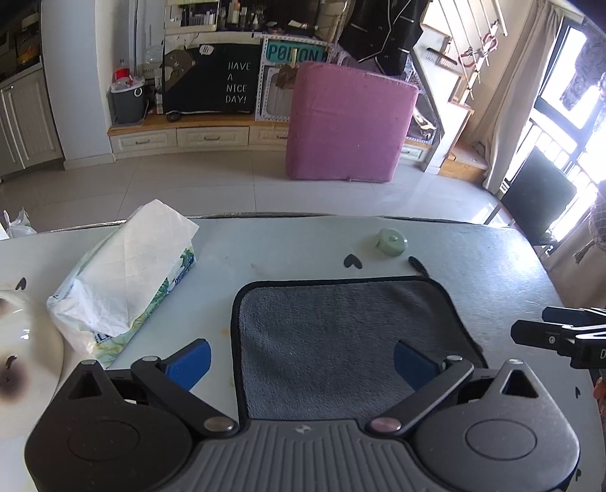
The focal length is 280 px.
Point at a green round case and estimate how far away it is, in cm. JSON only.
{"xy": [392, 242], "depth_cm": 41.2}
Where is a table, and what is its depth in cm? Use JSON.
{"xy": [287, 242], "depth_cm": 39.1}
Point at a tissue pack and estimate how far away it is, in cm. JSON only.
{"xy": [125, 280], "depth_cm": 24.6}
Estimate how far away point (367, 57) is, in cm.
125.0
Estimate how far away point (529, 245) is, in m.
0.539
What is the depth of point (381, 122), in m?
1.481
